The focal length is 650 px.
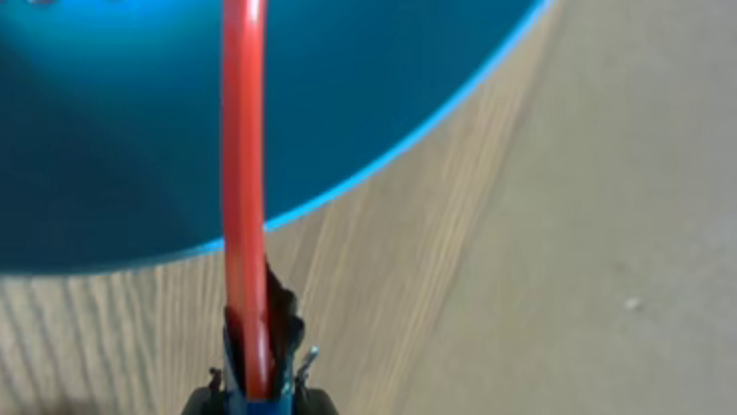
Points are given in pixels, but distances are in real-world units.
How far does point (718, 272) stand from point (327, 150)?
12.46 inches

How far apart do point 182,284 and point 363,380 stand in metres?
0.25

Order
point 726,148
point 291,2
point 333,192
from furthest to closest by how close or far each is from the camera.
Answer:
point 726,148, point 291,2, point 333,192

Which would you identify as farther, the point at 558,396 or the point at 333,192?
the point at 558,396

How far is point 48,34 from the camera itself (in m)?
0.12

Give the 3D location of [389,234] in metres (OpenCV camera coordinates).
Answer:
(0.011, 0.015, 0.385)

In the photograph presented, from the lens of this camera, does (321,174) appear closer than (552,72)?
Yes

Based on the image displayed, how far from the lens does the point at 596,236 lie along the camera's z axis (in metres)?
0.42

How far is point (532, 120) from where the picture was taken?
1.366 ft

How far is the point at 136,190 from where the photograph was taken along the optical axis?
107 mm

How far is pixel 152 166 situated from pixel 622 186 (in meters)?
0.34

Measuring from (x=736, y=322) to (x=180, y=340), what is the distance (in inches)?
11.57

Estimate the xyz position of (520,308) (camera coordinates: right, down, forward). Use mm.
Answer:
(106, 71, 479)

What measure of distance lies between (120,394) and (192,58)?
0.22m

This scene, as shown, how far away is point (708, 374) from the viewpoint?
0.40 meters

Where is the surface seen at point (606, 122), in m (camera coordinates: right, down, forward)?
(0.133, -0.048, 0.385)

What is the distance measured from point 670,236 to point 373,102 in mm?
304

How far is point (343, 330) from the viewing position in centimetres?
41.9

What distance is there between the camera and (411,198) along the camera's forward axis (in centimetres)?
37.8

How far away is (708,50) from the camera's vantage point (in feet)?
1.10

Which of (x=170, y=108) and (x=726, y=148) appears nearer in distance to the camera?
(x=170, y=108)

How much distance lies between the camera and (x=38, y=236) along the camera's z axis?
3.50 inches

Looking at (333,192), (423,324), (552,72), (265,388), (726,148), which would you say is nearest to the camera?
(265,388)
